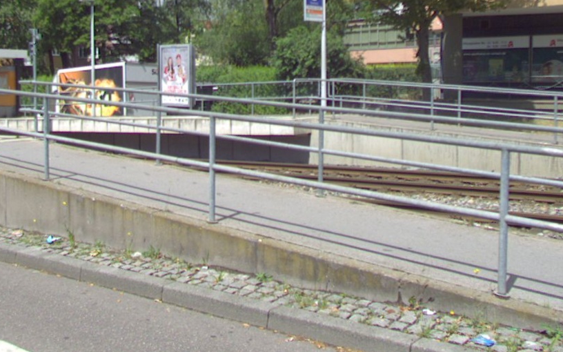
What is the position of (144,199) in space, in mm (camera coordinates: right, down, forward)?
(-1306, 217, 6486)

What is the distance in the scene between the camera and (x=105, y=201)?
6.48m

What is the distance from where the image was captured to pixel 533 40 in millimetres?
28983

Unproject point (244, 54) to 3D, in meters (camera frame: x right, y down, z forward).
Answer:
(-2.85, -8.87, 51.13)

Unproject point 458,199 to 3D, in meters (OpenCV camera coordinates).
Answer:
(2.53, 0.31, 10.49)

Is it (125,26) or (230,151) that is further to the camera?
(125,26)

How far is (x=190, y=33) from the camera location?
64925 millimetres

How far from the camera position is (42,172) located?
769 cm

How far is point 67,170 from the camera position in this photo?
7884 mm

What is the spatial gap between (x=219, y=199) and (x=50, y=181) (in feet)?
6.10

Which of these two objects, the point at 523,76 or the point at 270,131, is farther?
the point at 523,76

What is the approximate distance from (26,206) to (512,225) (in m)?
5.77

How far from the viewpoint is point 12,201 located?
7377mm

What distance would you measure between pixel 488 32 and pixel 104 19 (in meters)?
26.8

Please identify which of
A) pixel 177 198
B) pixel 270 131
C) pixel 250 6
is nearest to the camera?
pixel 177 198

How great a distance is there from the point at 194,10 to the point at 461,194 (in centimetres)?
5398

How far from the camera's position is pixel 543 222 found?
8.67 meters

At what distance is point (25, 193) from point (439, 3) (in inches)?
781

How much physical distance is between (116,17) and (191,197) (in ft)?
141

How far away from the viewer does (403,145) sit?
15111 millimetres

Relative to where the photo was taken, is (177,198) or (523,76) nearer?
(177,198)

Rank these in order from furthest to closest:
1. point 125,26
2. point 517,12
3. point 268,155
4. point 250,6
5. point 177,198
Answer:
point 125,26
point 250,6
point 517,12
point 268,155
point 177,198

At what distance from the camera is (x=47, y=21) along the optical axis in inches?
1792
